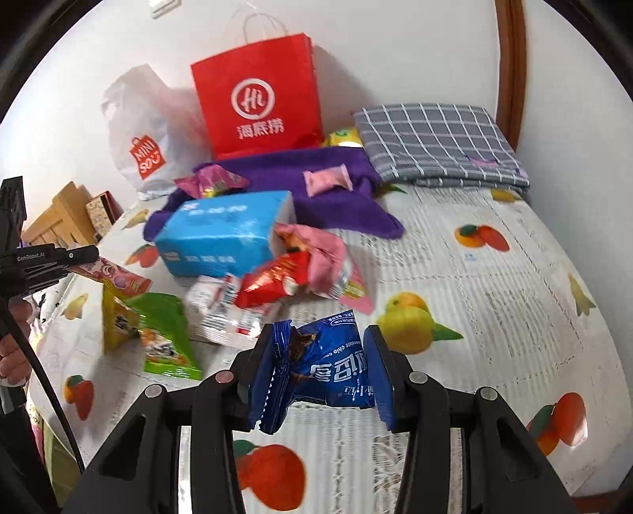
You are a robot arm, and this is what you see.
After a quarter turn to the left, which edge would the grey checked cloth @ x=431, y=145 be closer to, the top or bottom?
Top
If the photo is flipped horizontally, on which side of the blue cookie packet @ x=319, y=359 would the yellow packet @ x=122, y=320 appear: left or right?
Right
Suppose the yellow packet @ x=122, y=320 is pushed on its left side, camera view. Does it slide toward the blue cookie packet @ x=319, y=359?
Yes
